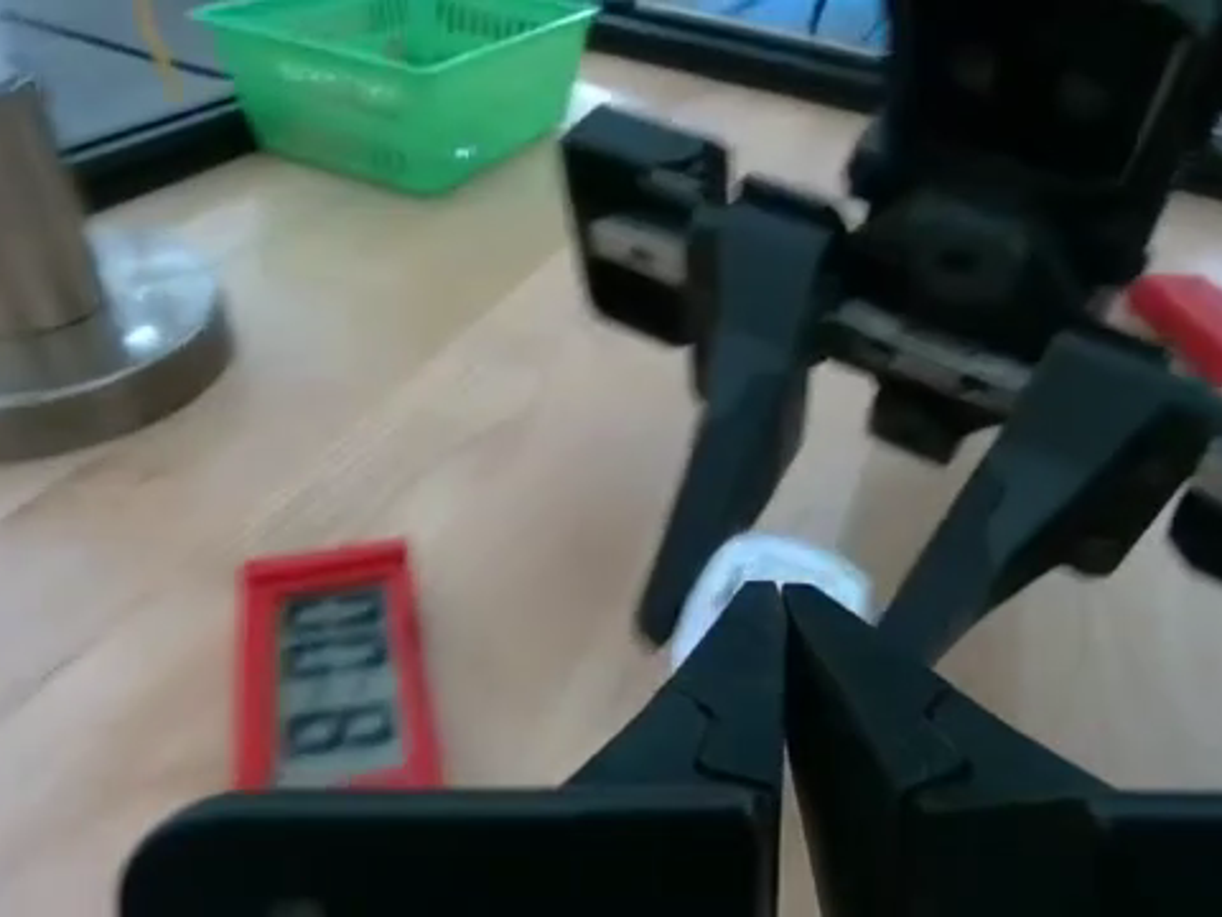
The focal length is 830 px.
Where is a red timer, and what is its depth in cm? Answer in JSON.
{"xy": [332, 711], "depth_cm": 15.3}
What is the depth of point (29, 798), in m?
0.145
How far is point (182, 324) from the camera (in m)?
0.232
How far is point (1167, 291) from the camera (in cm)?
33.7
